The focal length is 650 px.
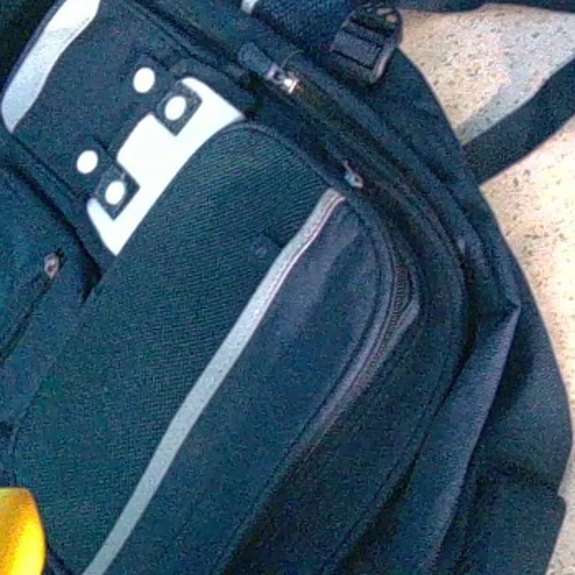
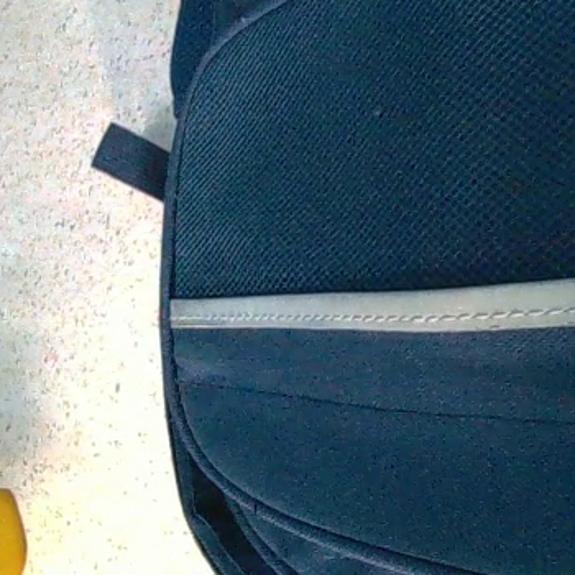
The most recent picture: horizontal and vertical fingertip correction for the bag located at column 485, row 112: 35 millimeters right, 43 millimeters up.
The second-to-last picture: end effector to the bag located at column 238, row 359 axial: 169 millimeters.
